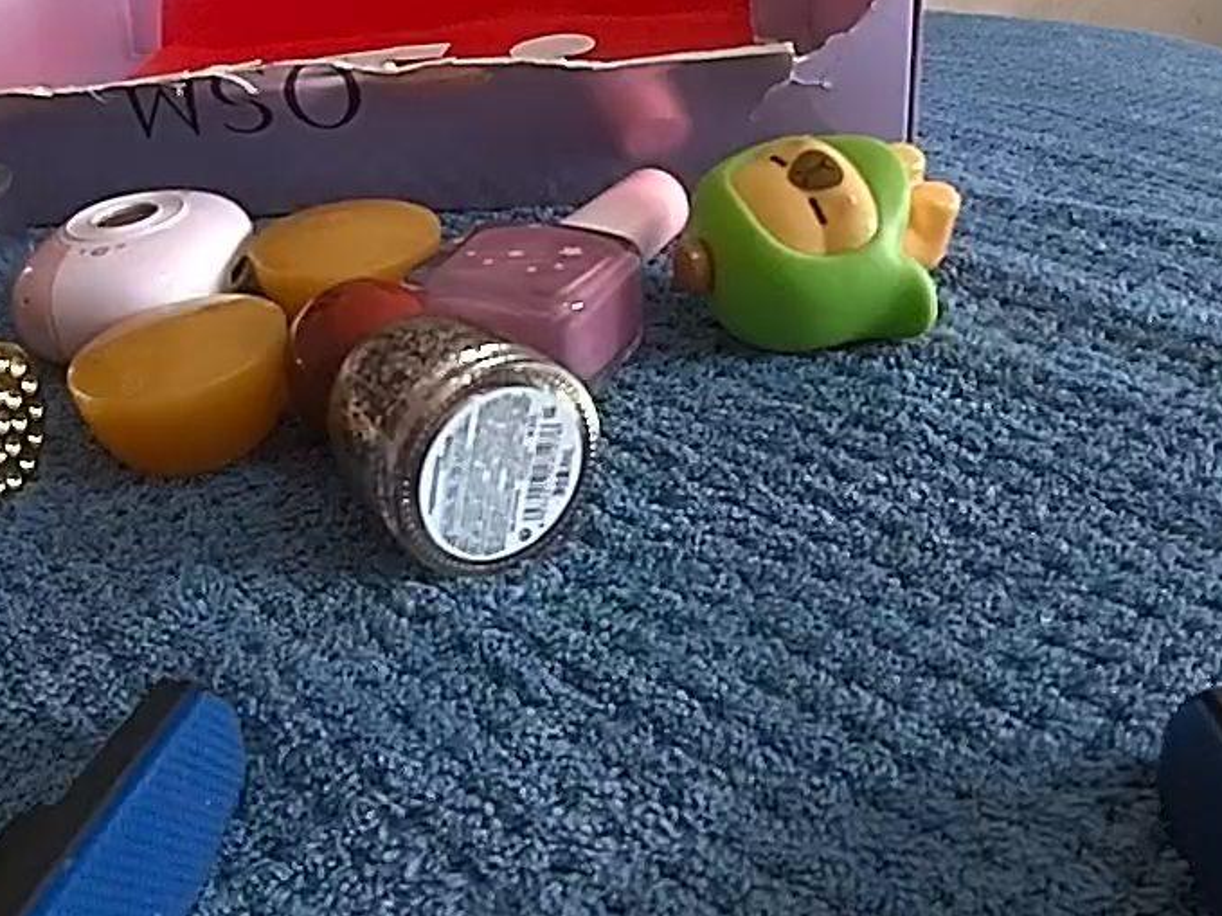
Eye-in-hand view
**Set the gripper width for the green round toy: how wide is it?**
about 49 mm

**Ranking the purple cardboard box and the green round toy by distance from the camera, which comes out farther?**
the purple cardboard box

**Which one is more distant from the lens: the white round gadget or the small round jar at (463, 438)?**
the white round gadget

